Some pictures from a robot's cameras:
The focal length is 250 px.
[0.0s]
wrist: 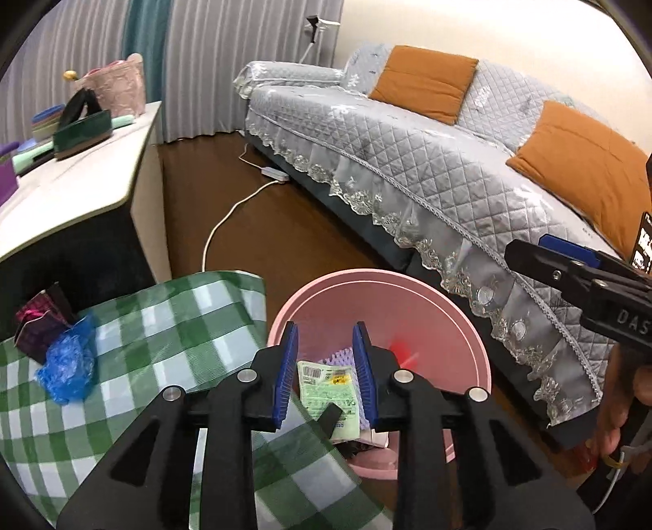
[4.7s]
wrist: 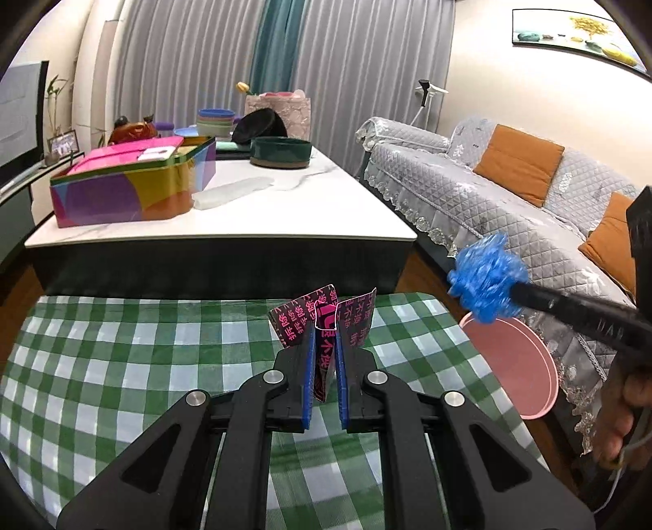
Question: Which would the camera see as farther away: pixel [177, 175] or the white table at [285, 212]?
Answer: white table at [285, 212]

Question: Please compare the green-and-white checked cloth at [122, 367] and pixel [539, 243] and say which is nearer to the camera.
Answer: green-and-white checked cloth at [122, 367]

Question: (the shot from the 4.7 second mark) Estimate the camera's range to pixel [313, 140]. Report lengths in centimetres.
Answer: 193.9

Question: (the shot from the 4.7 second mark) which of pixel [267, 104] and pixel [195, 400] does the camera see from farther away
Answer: pixel [267, 104]

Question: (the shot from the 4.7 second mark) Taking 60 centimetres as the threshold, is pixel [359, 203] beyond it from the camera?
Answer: no

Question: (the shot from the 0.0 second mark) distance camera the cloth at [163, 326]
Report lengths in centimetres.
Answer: 18.1

